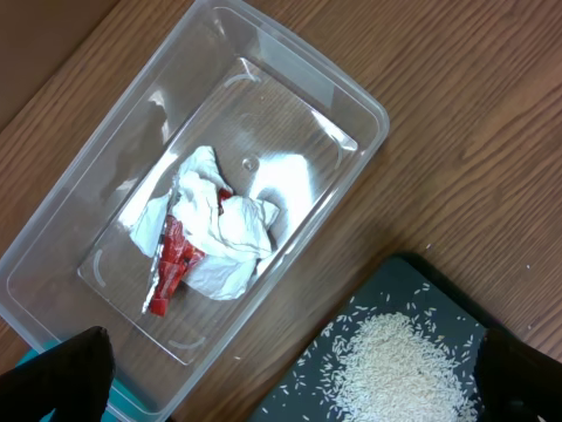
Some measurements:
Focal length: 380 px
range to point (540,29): 36.2 cm
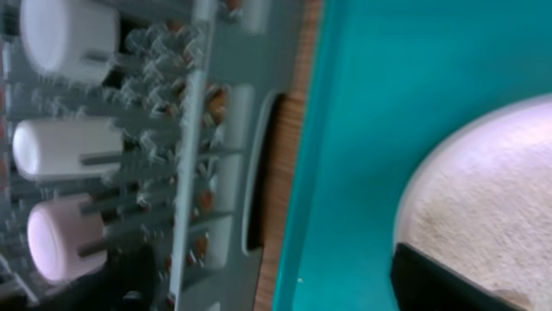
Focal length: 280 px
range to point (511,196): 16.6 cm
